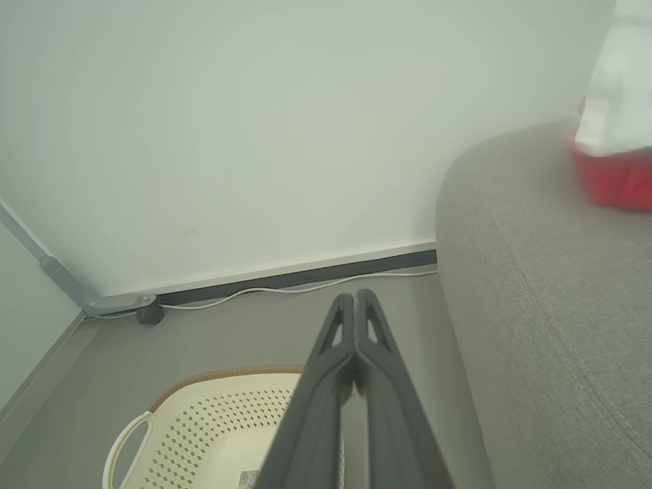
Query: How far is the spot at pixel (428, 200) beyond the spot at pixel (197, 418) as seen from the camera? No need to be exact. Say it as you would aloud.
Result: Nineteen centimetres.
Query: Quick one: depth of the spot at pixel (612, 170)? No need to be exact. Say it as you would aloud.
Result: Twenty-five centimetres.
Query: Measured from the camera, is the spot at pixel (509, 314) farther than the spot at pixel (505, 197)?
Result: No.
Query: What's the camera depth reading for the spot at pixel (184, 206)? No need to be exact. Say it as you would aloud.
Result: Seventy-nine centimetres.
